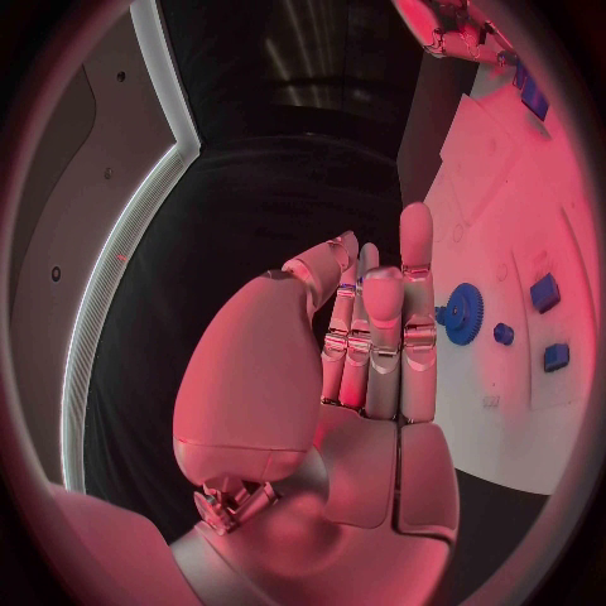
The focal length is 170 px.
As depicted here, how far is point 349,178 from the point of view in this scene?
78.9cm

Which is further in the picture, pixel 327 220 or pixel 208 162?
pixel 208 162

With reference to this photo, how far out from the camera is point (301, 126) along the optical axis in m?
0.942

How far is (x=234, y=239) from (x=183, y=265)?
294 millimetres

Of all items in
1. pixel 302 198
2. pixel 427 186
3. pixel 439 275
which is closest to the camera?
pixel 439 275

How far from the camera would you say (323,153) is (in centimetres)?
88.5

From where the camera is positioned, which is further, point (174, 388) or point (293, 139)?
point (293, 139)

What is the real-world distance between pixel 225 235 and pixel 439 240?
82.1 cm

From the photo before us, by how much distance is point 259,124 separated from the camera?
991 mm

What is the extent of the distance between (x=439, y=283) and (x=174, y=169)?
170.3cm

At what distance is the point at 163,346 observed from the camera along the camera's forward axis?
0.594 meters

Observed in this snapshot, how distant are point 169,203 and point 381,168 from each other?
56.59 inches

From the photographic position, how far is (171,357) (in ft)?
1.890

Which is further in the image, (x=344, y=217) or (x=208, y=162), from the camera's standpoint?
(x=208, y=162)

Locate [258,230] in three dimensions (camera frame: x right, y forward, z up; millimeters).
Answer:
(-213, 726, 260)

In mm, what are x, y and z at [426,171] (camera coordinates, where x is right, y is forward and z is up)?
(288, 296, 250)

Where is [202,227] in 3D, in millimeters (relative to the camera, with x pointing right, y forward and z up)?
(-554, 786, 322)

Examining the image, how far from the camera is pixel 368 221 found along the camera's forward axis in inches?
27.05

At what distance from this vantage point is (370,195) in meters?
0.739

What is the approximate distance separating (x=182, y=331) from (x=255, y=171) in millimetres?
826

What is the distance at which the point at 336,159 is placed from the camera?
0.854 metres

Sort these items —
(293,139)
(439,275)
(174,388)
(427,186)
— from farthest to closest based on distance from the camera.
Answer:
1. (293,139)
2. (174,388)
3. (427,186)
4. (439,275)

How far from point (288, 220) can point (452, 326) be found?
0.700m
